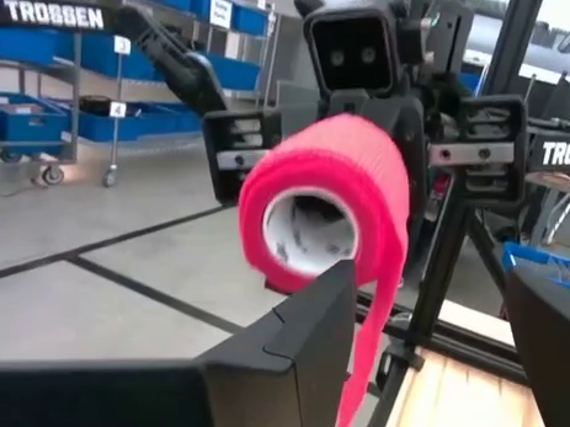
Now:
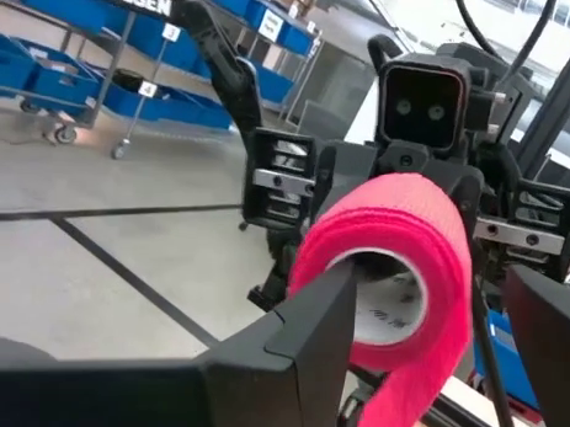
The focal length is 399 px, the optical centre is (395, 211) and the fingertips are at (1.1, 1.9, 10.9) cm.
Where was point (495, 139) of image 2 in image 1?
[445, 69]
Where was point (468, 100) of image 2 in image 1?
[396, 35]
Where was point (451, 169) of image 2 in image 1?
[388, 104]
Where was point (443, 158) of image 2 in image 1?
[385, 97]
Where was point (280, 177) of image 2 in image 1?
[240, 156]
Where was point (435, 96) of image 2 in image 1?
[362, 39]
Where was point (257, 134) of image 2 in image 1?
[207, 120]
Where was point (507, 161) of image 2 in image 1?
[458, 87]
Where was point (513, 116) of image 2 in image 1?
[458, 40]
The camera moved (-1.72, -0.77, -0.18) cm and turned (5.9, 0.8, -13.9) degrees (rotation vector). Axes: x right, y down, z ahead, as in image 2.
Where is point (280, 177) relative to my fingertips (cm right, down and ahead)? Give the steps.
Match in image 1: (240, 156)
Lens distortion: small
Without the rotation = (240, 156) rotated by (-5.9, -0.8, 13.9) degrees = (248, 161)
Disparity in x = 248 - 280 = -32 px
Pixels from centre = 248 - 395 = -147 px
Depth = (focal length · move right - pixels from centre · move ahead) / disparity = (399 · (-1.72) - (-147) · (-0.18)) / (-32) = (-686.28 - 26.46) / (-32) = -712.74 / (-32) = 22.3 cm
Right of the camera = (x - centre x) · depth / focal length = (280 - 395) · 22.3 / 399 = -6.4 cm
Down from the camera = (y - centre y) · depth / focal length = (177 - 211) · 22.3 / 399 = -1.9 cm
Offset = (right, down, depth) - fingertips = (-6.4, -1.9, 22.3) - (1.1, 1.9, 10.9) = (-7.5, -3.8, 11.4) cm
Between the fingers? no
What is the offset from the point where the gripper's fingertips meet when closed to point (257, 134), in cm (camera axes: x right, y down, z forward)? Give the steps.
Match in image 1: (207, 120)
Lens distortion: small
Without the rotation = (207, 120) rotated by (-5.9, -0.8, 13.9) degrees = (227, 119)
Disparity in x = 227 - 257 = -30 px
Pixels from centre = 227 - 395 = -168 px
Depth = (focal length · move right - pixels from centre · move ahead) / disparity = (399 · (-1.72) - (-168) · (-0.18)) / (-30) = (-686.28 - 30.24) / (-30) = -716.52 / (-30) = 23.9 cm
Right of the camera = (x - centre x) · depth / focal length = (257 - 395) · 23.9 / 399 = -8.3 cm
Down from the camera = (y - centre y) · depth / focal length = (134 - 211) · 23.9 / 399 = -4.6 cm
Offset = (right, down, depth) - fingertips = (-8.3, -4.6, 23.9) - (1.1, 1.9, 10.9) = (-9.4, -6.5, 13.0) cm
Between the fingers? no
